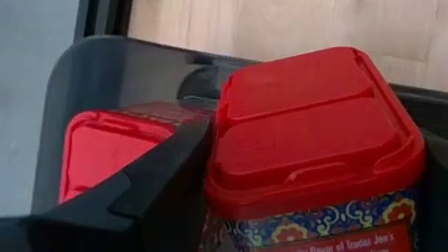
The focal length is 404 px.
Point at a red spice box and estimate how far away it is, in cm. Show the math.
Pixel: (309, 145)
Opposite edges: (207, 167), (424, 167)
Apparent span = 424 − 207 = 217 px
Actual span ≈ 4.4 cm
Depth = focal length × actual span / apparent span = 404 × 4.4 / 217 = 8.2 cm
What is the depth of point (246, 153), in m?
0.084
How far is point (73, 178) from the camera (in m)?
0.127
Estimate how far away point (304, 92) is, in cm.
10.0
